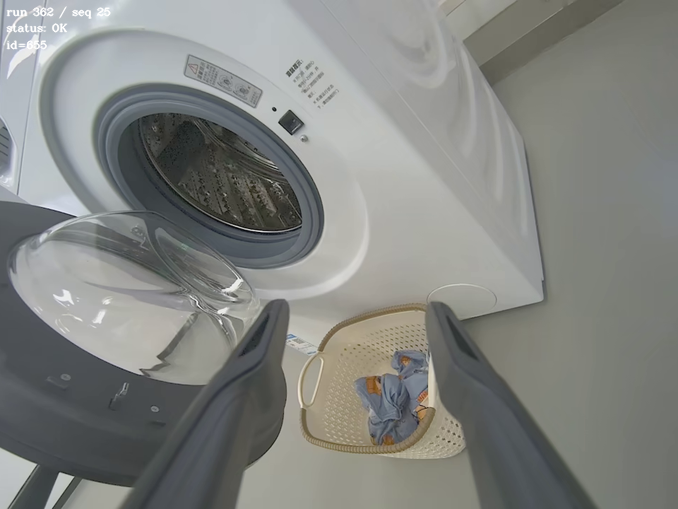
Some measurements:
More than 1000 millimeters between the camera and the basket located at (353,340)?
no
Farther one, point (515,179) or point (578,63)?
point (578,63)
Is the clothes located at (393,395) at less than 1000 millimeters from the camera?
yes
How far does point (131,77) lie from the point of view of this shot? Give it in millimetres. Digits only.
381
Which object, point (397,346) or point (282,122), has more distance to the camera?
point (397,346)
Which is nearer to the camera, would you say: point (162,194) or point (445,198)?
point (445,198)
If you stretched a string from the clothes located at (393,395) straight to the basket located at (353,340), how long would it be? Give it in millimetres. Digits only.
153
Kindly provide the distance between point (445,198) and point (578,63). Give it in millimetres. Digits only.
727
